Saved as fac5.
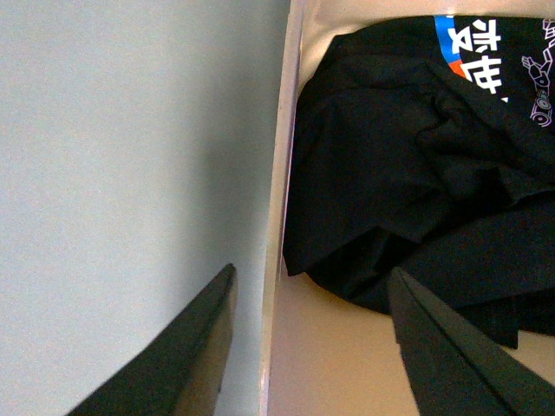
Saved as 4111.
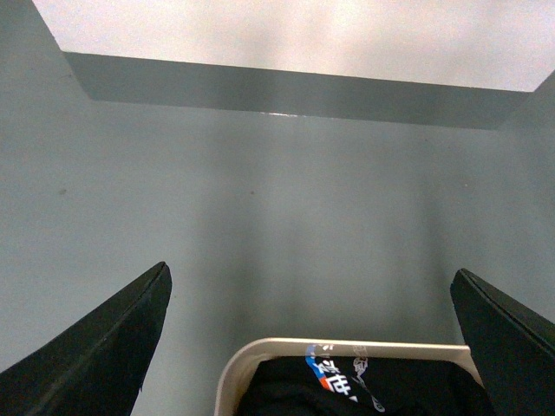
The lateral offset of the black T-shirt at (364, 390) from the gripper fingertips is 103 millimetres right.
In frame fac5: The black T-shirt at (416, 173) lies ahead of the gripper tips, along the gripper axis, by 156 millimetres.
